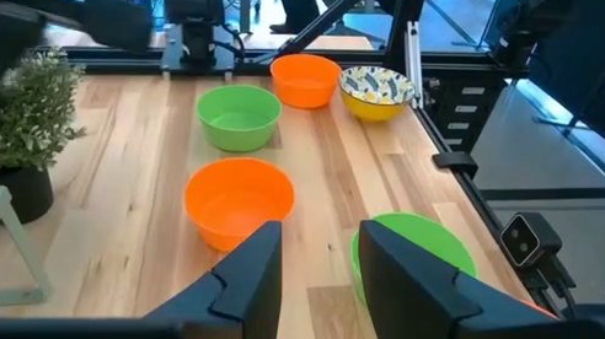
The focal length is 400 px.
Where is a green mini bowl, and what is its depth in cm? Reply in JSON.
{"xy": [239, 108], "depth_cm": 61.5}
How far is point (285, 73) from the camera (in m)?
0.696
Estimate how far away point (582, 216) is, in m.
1.756
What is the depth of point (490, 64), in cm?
78.5
